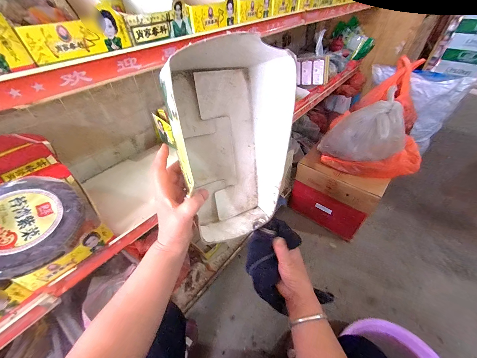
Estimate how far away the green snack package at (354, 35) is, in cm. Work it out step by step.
Opposite edges: (337, 23), (364, 57)
Actual span ≈ 26.9 cm
Apparent span = √((364 - 337)² + (57 - 23)²) = 43 px
Focal length ≈ 200 px
Distance = focal length × actual span / apparent span = 200 × 26.9 / 43 = 125.1 cm
